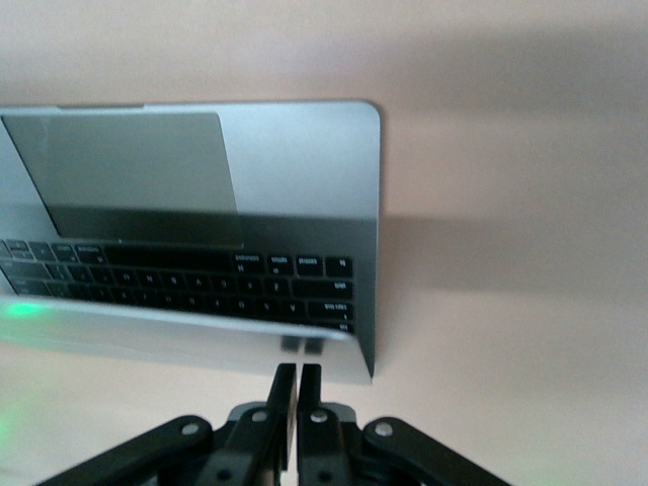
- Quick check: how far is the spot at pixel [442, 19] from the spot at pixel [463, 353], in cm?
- 21.4 cm
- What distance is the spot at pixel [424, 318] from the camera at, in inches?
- 10.6 in
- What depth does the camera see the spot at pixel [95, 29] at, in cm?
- 19.9 cm
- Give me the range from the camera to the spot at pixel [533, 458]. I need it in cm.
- 33.4 cm
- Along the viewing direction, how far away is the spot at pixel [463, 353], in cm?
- 28.1 cm
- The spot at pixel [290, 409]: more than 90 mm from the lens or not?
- yes
